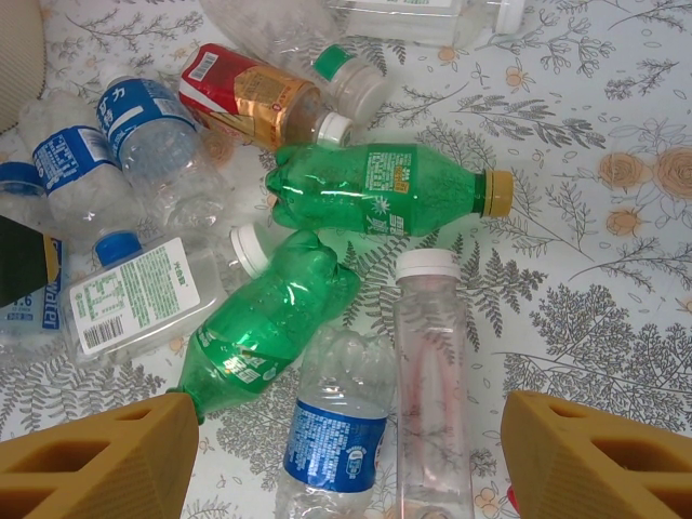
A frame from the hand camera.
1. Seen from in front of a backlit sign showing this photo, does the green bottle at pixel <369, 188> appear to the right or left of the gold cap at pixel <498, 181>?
Left
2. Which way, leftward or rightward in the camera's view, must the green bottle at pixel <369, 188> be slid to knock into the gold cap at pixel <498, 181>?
Rightward
